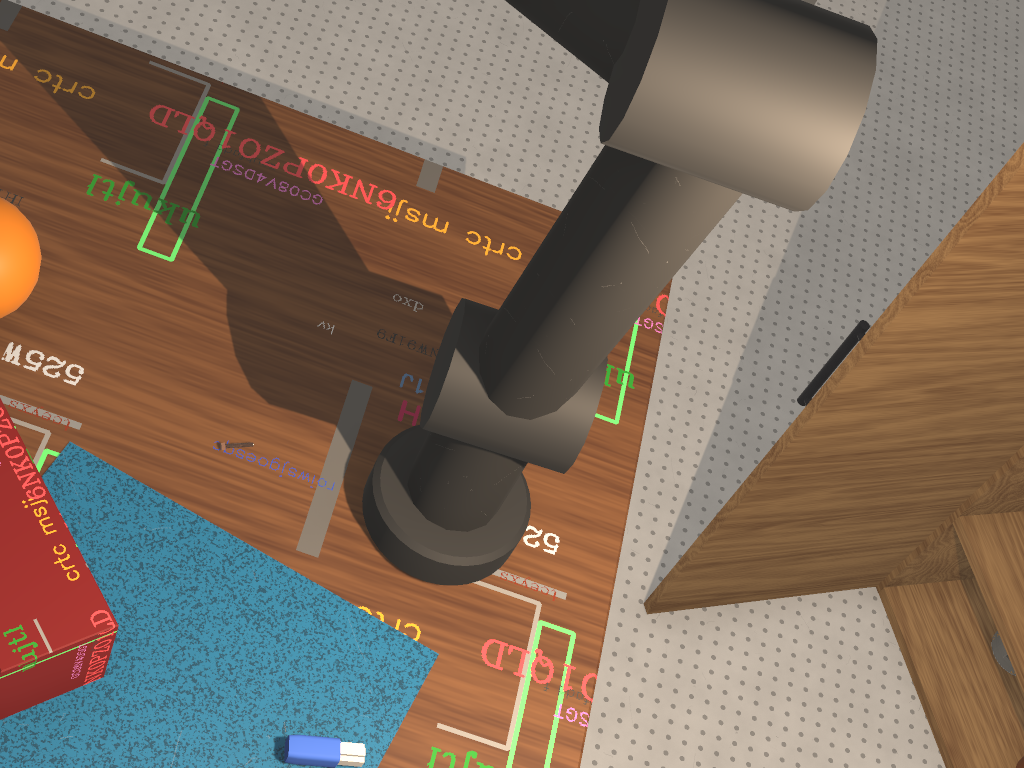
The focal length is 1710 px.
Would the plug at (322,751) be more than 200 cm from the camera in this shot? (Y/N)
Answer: N.
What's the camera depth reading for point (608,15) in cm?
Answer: 73 cm from the camera.
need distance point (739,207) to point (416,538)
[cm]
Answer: Best guess: 142 cm.
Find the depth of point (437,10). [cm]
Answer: The camera is 242 cm from point (437,10).
